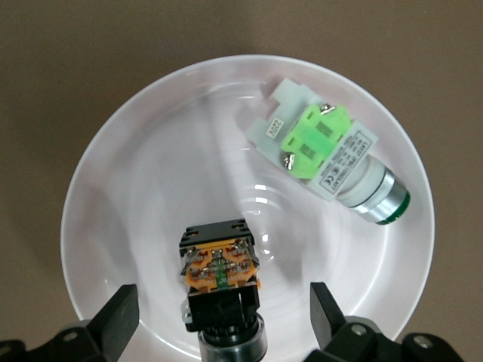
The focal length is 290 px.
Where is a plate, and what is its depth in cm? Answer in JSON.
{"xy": [171, 165], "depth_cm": 14.8}
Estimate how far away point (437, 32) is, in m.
0.151
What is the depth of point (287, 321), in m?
0.168
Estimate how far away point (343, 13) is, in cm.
14.5
